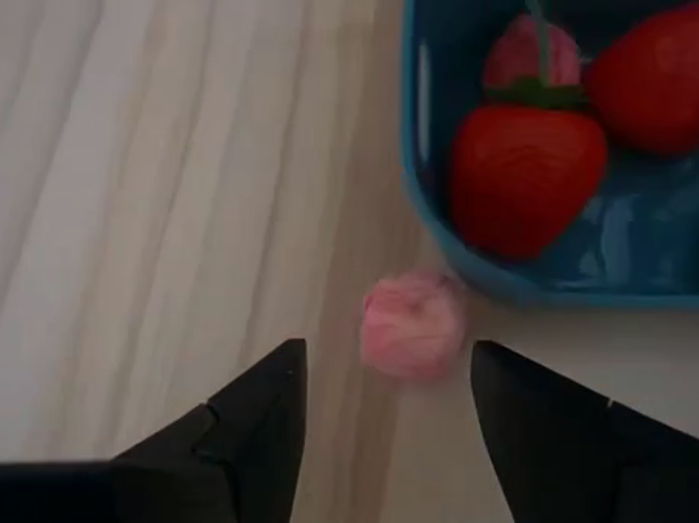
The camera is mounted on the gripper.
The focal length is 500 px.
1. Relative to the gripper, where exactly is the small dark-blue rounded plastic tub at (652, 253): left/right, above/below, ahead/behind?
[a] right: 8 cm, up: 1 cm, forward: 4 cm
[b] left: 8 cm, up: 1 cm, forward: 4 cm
a
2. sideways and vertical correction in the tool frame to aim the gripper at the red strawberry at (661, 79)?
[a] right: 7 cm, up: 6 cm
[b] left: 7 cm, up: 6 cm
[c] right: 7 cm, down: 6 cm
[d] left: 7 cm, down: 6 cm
a
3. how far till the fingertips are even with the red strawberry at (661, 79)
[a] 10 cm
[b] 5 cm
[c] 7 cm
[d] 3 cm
b
